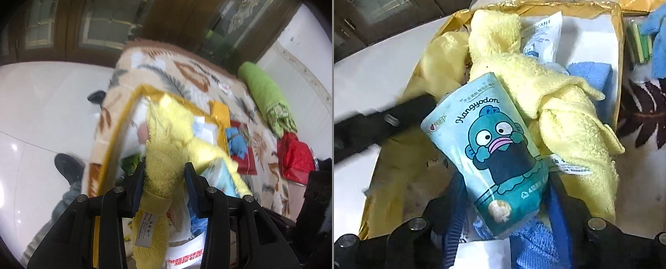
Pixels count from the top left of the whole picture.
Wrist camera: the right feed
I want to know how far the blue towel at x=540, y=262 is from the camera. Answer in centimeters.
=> 14.2 cm
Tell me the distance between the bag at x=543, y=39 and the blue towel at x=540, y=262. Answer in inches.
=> 6.9 in
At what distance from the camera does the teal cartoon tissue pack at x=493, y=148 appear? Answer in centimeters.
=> 11.5 cm
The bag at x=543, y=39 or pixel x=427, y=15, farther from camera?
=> Pixel x=427, y=15
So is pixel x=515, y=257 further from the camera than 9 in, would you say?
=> No
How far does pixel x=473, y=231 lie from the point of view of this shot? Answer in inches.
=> 5.9 in
